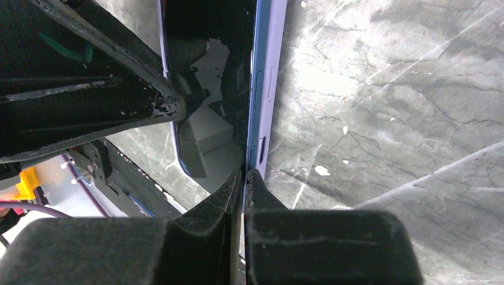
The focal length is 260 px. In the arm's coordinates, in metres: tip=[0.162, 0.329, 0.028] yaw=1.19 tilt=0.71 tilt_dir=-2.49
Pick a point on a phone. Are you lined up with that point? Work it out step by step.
Phone: pixel (221, 35)
Where the gripper would land if it went straight down: (264, 159)
Error right in the picture ≈ -0.023 m
Error up in the picture ≈ 0.071 m
Picture right, in the arm's axes = (cos(yaw), sin(yaw)) = (cos(1.19), sin(1.19)) = (0.372, 0.928)
Picture up, in the arm's axes = (-sin(yaw), cos(yaw)) = (-0.928, 0.372)
Move = error right · picture right + error up · picture up = -0.023 · (0.372, 0.928) + 0.071 · (-0.928, 0.372) = (-0.074, 0.005) m
Goal = tip + move = (0.162, 0.329) + (-0.074, 0.005) = (0.088, 0.334) m
Distance to move = √((-0.074)² + 0.005²) = 0.074 m
Lined up (within 0.02 m)? 0.074 ≥ 0.02, so no
